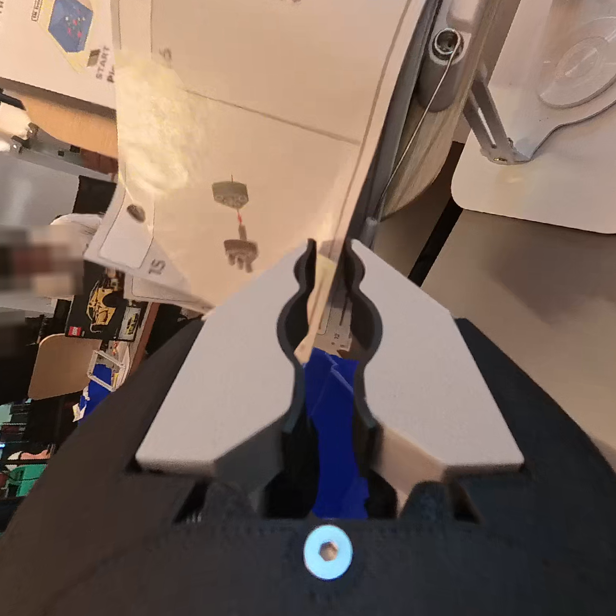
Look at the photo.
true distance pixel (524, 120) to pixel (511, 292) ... 5.4 inches
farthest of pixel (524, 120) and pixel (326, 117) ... pixel (524, 120)
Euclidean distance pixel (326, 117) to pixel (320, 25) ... 1.2 inches
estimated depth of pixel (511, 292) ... 11.2 inches
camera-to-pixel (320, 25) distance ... 5.2 inches
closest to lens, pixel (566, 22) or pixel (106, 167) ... pixel (566, 22)
